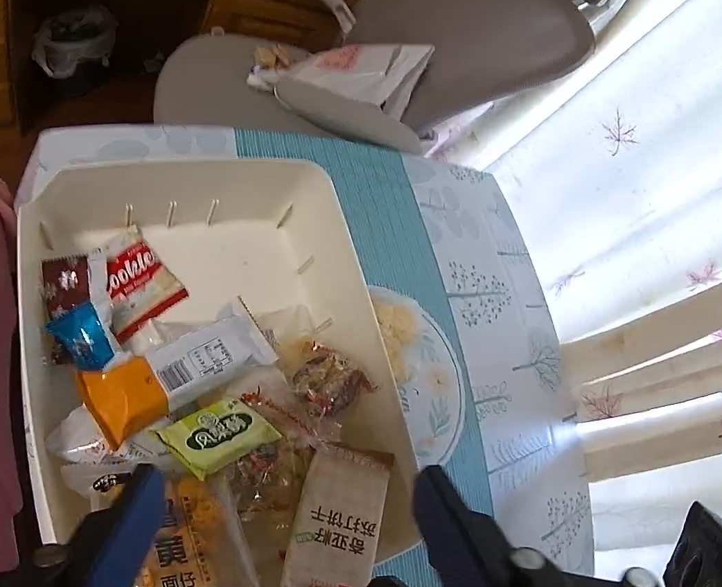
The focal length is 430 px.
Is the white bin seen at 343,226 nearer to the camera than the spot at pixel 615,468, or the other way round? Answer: white bin seen at 343,226
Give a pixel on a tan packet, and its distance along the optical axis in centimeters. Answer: 339,524, 24.4 centimetres
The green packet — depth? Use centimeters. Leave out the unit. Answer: 23.2
